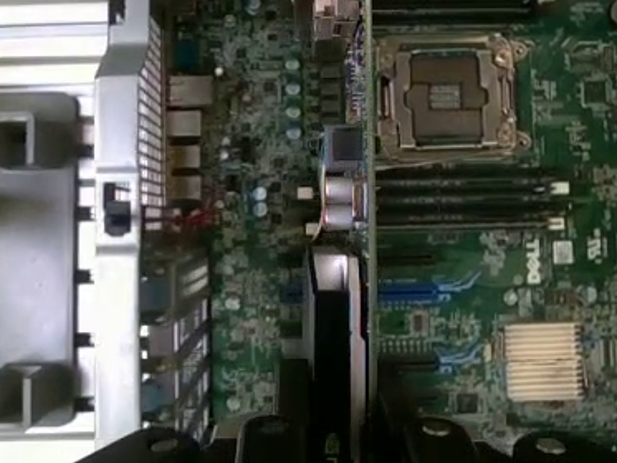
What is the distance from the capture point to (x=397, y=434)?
0.397 feet

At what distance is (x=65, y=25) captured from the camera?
40.4 cm

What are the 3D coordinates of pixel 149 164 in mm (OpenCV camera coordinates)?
(-68, -29, 278)

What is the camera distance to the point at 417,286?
0.390 m

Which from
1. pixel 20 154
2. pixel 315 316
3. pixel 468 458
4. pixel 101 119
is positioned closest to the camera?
pixel 468 458

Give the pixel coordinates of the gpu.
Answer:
[344, 225]

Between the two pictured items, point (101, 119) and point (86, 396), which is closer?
point (101, 119)

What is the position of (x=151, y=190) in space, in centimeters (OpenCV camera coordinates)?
(-6.8, -1.8, 28.2)

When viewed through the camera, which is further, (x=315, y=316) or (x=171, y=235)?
(x=171, y=235)

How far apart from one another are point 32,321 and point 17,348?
0.060ft

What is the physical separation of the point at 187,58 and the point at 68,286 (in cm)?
15.8

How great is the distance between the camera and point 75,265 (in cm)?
40.6

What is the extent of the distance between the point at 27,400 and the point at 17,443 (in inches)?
2.25

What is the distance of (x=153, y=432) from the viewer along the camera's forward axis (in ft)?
0.372

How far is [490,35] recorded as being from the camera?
387 mm

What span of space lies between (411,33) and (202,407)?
0.247 m

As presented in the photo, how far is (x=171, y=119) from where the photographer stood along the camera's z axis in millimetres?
357

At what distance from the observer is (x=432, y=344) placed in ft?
1.286
